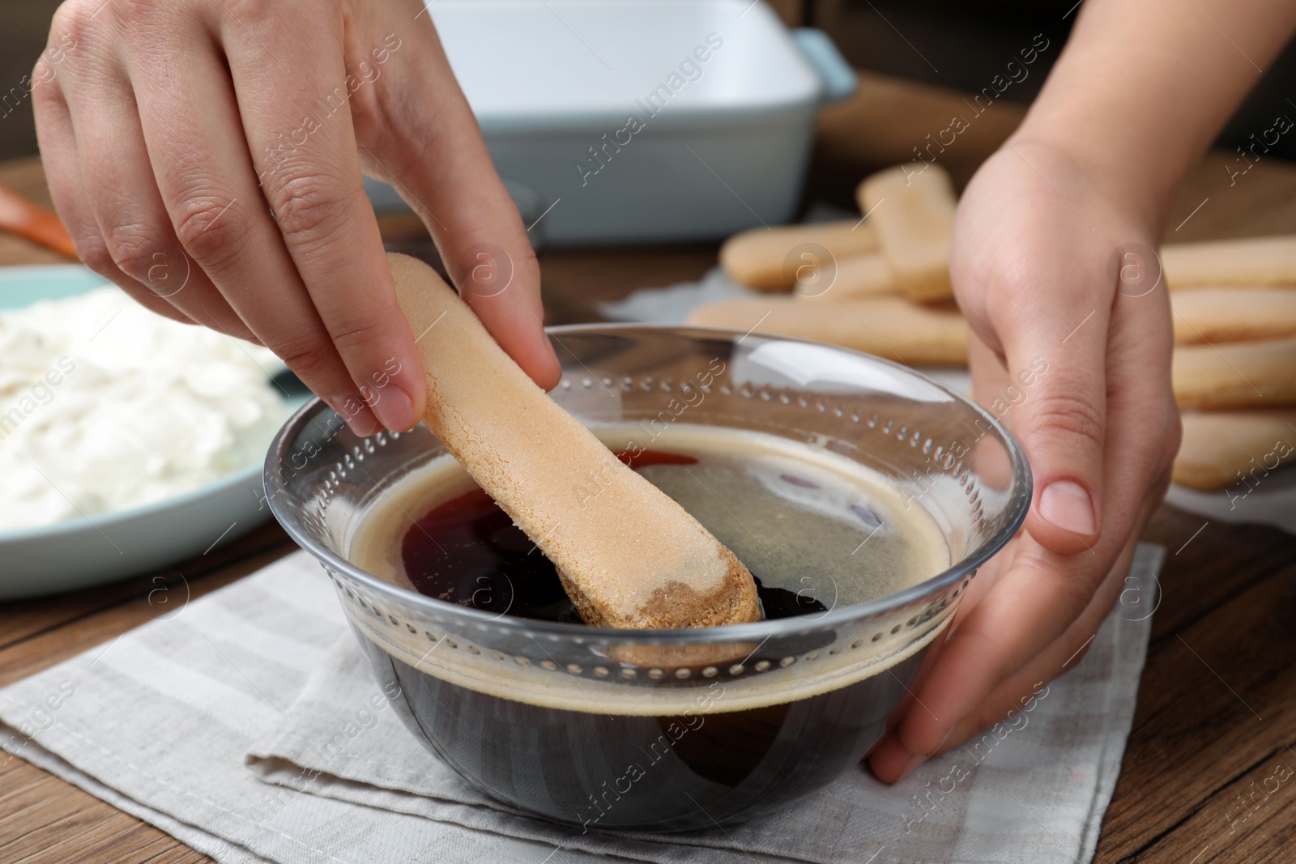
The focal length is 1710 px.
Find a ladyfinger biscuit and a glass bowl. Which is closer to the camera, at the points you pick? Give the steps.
Ladyfinger biscuit: pixel (564, 479), depth ≈ 37.8 cm
Glass bowl: pixel (671, 683), depth ≈ 34.2 cm
Compare the depths: 34.2 < 37.8
Closer: glass bowl
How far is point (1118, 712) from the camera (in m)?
0.43
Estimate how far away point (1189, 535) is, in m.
0.53
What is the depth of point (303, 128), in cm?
36.1
